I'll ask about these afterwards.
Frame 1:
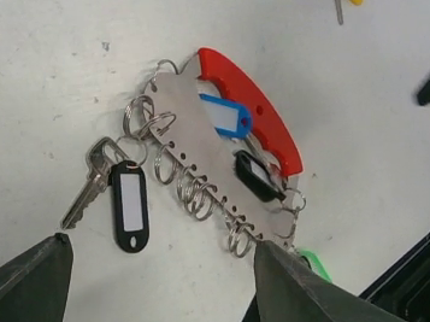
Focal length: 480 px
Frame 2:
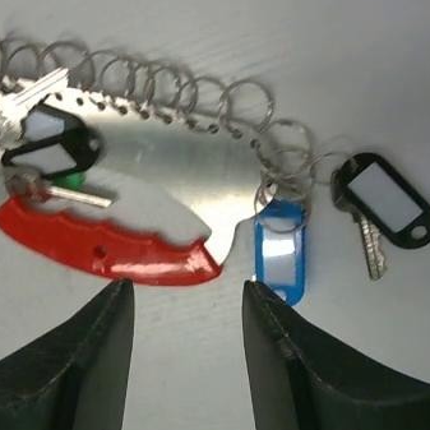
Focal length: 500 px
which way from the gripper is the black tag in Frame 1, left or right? Left
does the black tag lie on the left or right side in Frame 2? Right
